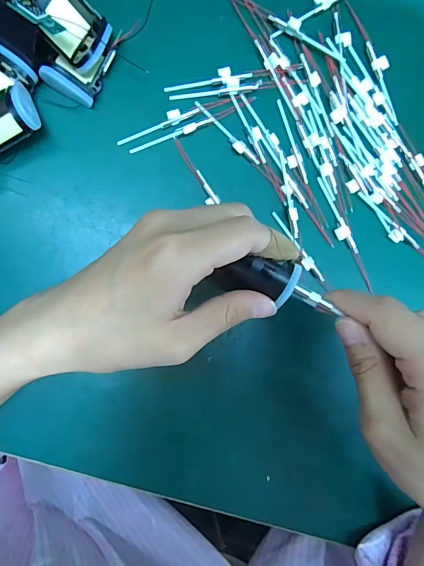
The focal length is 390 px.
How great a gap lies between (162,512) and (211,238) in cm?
24.4

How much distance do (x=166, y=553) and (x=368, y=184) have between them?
0.995 ft

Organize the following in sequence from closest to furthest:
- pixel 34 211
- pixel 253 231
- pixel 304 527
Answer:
pixel 253 231 → pixel 34 211 → pixel 304 527

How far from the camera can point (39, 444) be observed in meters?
0.258

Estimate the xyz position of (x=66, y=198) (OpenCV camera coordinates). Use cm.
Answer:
(-9.9, -5.8, 26.1)

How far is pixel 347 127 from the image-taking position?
286 mm

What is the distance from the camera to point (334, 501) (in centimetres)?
29.9

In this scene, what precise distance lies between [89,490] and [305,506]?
186 mm

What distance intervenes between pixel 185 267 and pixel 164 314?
2.5 centimetres

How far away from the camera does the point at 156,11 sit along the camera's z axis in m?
0.270

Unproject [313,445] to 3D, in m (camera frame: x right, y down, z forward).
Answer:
(0.076, 0.124, 0.302)

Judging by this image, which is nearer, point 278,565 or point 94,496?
point 278,565

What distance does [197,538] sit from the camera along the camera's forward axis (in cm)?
28.1

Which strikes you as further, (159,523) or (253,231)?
(159,523)

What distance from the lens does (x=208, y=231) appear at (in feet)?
0.553

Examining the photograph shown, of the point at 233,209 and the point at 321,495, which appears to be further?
the point at 321,495

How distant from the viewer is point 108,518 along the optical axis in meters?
0.321

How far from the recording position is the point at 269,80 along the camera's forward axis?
11.00 inches

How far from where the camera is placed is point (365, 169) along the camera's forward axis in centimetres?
28.7

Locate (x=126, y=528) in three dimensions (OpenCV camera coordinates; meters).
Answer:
(-0.070, 0.201, 0.311)

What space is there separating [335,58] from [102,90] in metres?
0.163

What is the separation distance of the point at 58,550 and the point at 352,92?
0.396 metres

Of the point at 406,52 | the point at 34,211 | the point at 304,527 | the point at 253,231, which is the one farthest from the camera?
the point at 406,52
